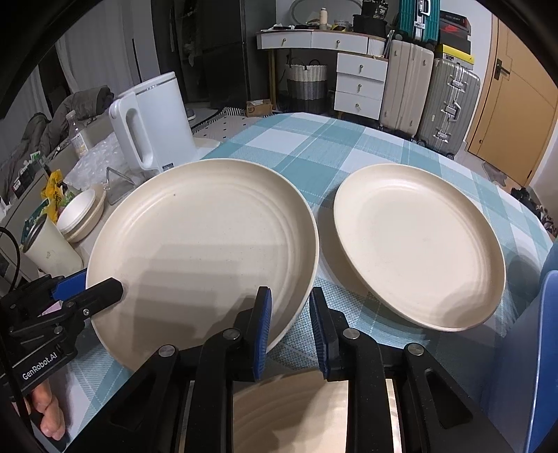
Estimate how far the spot at (x=285, y=94) lies from the spot at (x=386, y=98) in the physical scene. Report lengths in m. Round it.
Answer:
1.0 m.
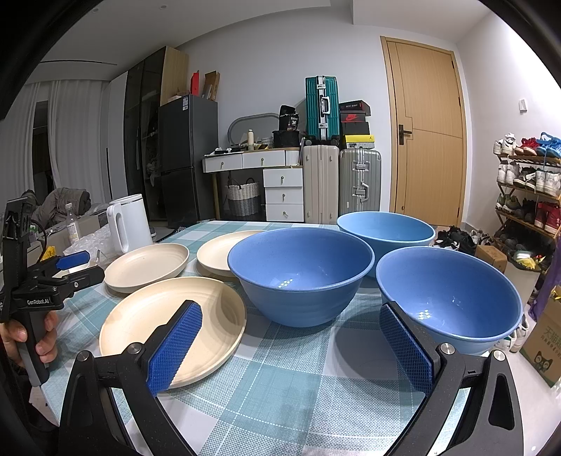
Estimate how far the spot at (x=130, y=364) lies from the spot at (x=461, y=226) in the physical scene. Report lengths in m. Round it.
Answer:
3.1 m.
